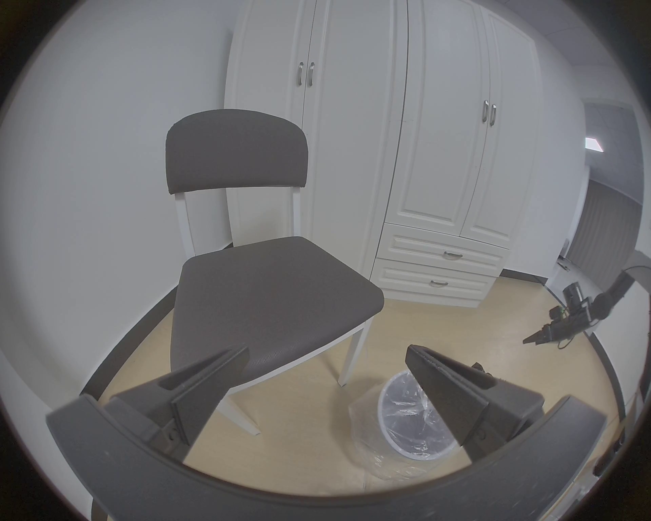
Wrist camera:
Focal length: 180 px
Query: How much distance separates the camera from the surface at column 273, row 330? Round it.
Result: Roughly 25 centimeters.
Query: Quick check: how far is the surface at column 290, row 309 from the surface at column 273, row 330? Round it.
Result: approx 5 centimeters
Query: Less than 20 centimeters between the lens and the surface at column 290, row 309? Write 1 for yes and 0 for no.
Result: 0
